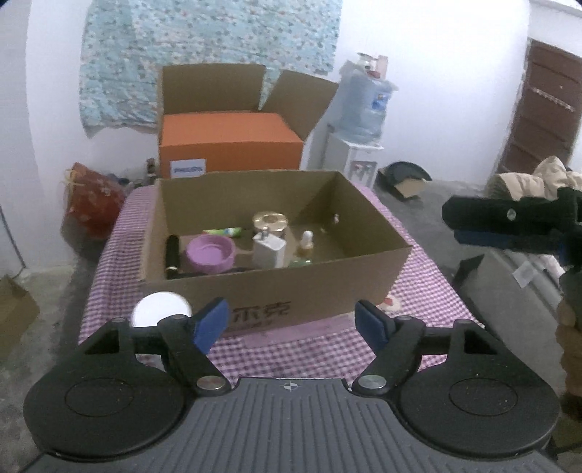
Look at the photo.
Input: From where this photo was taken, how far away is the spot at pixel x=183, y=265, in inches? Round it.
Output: about 15 inches
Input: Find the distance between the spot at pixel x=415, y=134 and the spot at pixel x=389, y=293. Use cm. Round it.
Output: about 177 centimetres
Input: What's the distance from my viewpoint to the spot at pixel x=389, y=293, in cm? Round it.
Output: about 40 centimetres
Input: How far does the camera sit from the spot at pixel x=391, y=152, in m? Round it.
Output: about 1.80 metres
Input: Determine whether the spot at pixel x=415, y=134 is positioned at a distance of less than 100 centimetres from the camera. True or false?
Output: false
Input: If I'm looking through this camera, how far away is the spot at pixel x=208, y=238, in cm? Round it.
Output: about 41 centimetres
